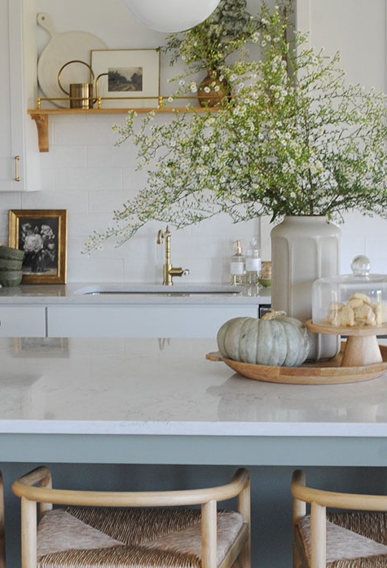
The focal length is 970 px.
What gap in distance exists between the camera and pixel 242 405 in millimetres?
2119

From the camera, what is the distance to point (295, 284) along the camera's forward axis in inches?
102

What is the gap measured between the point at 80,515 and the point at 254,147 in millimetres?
1024

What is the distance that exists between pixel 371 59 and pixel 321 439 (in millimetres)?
2916

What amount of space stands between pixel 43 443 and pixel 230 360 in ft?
1.85

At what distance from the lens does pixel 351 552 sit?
6.39 feet

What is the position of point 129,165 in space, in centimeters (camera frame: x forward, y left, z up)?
(497, 32, 61)

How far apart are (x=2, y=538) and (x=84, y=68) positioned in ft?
10.3

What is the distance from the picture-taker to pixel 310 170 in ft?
8.22

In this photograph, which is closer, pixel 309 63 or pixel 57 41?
pixel 309 63

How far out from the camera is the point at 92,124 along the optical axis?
5002 millimetres

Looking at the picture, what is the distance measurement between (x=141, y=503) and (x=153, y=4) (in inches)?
48.2

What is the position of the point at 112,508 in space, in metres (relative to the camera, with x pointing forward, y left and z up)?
(2.26, 0.19, -0.52)

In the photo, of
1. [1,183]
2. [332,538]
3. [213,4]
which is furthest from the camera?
[1,183]

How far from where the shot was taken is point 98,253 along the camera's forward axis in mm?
5046

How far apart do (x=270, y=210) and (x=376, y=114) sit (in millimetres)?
385

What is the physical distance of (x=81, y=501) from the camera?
185 centimetres

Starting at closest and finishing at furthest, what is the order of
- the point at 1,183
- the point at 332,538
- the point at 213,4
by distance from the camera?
the point at 332,538
the point at 213,4
the point at 1,183

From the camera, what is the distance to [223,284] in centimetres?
496

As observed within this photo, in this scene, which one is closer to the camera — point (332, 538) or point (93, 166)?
point (332, 538)

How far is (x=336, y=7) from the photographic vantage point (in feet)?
14.7

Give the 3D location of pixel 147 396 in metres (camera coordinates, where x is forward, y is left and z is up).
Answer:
(2.21, 0.10, -0.26)

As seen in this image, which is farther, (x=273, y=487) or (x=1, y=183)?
(x=1, y=183)
